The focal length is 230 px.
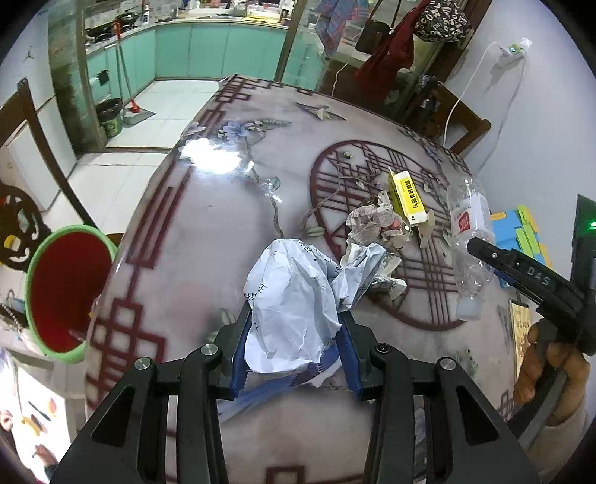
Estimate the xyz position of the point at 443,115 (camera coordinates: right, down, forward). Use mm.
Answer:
(657, -565, 728)

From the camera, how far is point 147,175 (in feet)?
3.767

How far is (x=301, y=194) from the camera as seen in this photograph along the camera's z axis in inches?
13.16

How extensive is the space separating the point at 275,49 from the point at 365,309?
254.6cm

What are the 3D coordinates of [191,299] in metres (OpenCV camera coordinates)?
(-0.109, 0.058, 0.221)

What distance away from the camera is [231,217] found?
283 millimetres

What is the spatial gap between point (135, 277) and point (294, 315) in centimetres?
21.8

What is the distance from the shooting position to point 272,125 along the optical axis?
412mm

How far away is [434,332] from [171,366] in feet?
1.119

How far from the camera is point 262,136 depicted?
1.264ft

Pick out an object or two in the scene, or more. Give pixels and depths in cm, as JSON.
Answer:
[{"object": "crumpled white paper", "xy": [294, 298], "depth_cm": 9.0}, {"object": "yellow carton", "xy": [404, 197], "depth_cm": 36.2}, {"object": "bottle", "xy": [468, 242], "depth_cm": 18.9}, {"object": "table", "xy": [194, 231], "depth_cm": 26.0}]

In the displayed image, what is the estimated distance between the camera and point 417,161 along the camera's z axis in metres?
0.519

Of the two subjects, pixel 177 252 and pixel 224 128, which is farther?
pixel 224 128

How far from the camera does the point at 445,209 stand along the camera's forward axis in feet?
1.453

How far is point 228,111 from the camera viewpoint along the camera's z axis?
15.94 inches

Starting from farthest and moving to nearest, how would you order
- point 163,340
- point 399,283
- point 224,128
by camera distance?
point 224,128
point 399,283
point 163,340

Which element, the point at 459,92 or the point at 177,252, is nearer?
the point at 177,252

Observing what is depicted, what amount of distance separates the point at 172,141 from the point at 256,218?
1.493 metres
